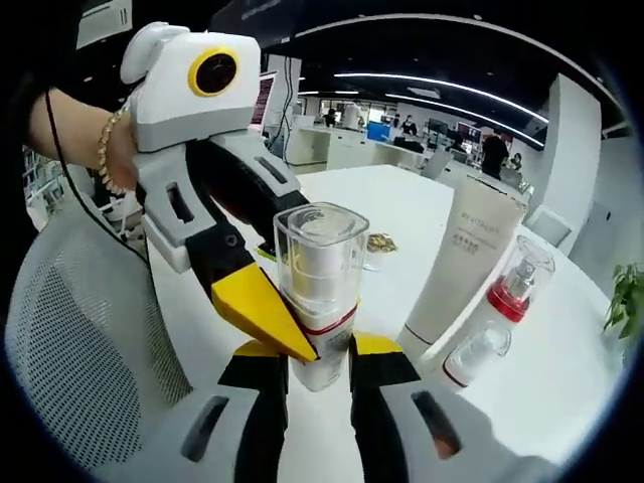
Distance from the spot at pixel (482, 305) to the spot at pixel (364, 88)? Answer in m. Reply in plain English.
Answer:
Best guess: 6.35 m.
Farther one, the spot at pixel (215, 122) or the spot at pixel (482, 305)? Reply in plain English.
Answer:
The spot at pixel (482, 305) is further.
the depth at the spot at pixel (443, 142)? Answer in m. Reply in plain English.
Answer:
Around 4.03 m.
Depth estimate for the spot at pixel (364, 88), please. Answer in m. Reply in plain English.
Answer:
Roughly 4.65 m.
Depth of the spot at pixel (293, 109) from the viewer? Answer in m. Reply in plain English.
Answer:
The spot at pixel (293, 109) sits about 3.58 m away.
